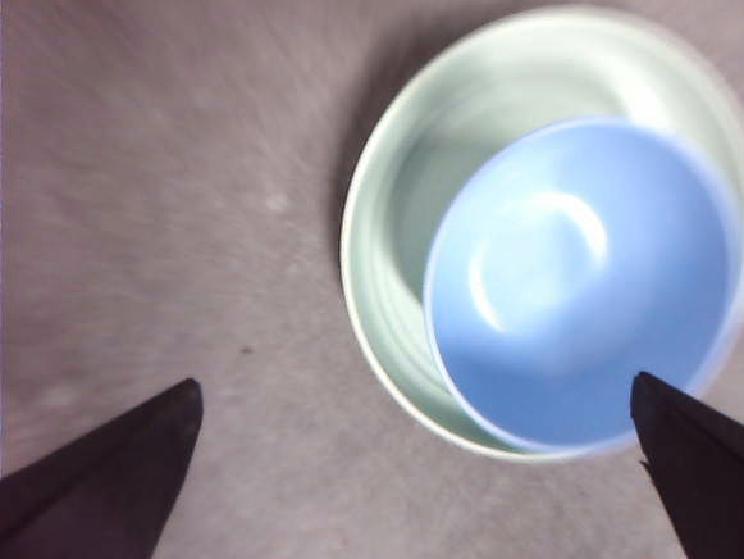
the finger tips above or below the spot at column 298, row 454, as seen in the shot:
above
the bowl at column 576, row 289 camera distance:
28.3 cm
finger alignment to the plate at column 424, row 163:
0.1 cm right; 1.6 cm up
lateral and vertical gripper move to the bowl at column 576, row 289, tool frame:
7.6 cm right; 4.5 cm down
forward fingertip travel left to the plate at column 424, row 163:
15.9 cm
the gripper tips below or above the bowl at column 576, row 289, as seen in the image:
below
